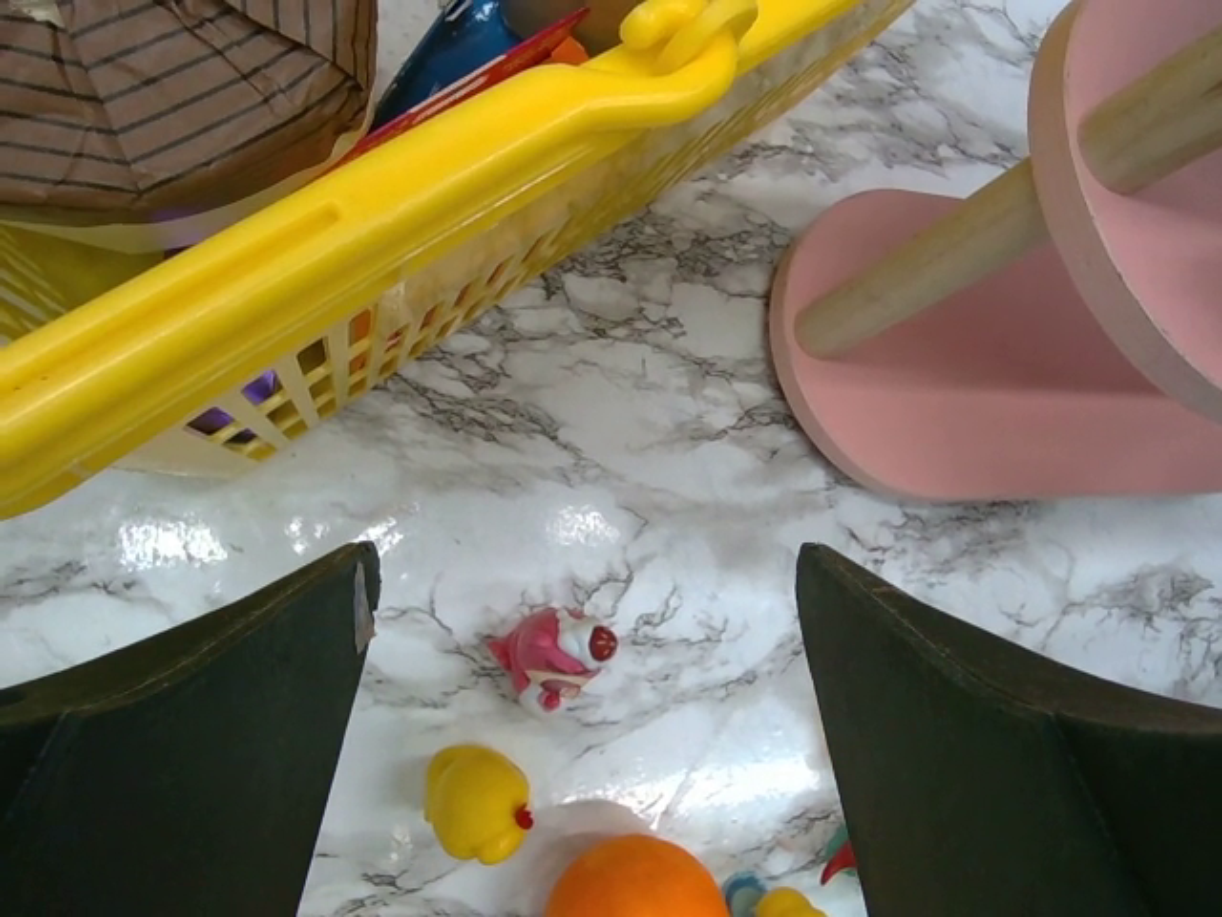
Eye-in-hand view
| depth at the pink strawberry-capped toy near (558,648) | 29.2 centimetres. |
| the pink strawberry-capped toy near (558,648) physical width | 3.6 centimetres. |
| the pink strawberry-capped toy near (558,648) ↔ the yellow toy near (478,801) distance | 6.3 centimetres. |
